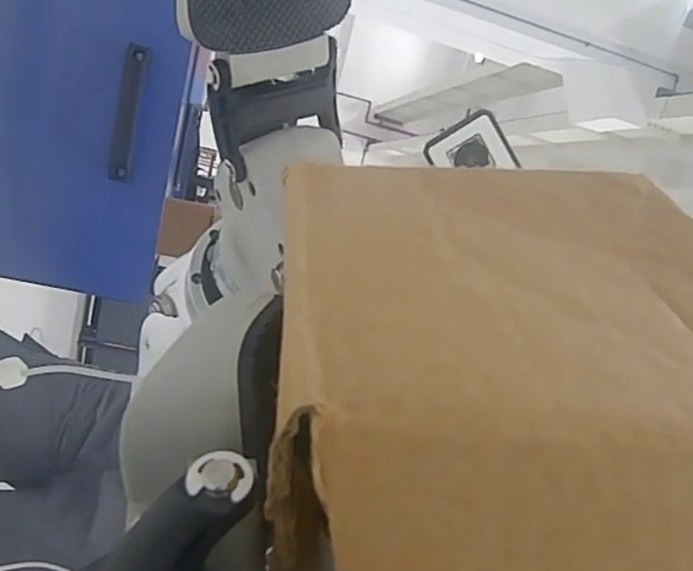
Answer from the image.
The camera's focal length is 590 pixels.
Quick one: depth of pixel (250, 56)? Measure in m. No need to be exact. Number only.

0.20

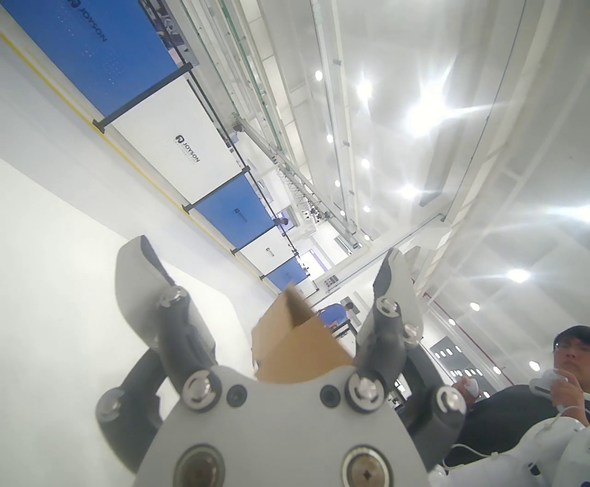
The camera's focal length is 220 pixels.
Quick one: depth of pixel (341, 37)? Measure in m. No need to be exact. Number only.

3.63

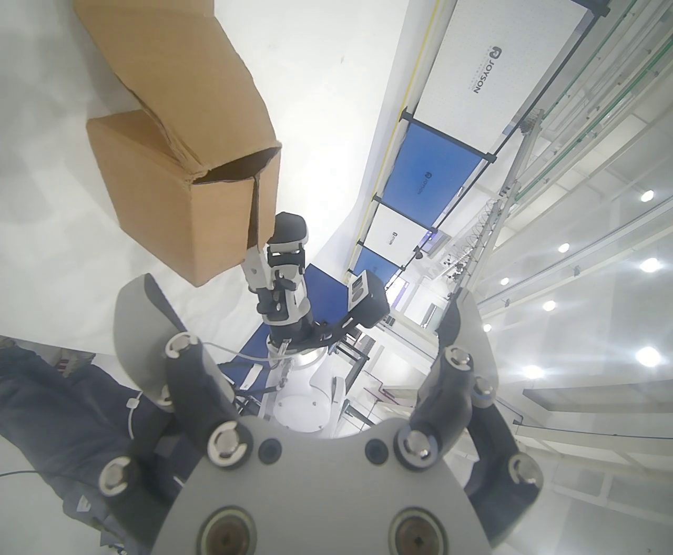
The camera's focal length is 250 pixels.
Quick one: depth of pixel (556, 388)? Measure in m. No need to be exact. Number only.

4.48

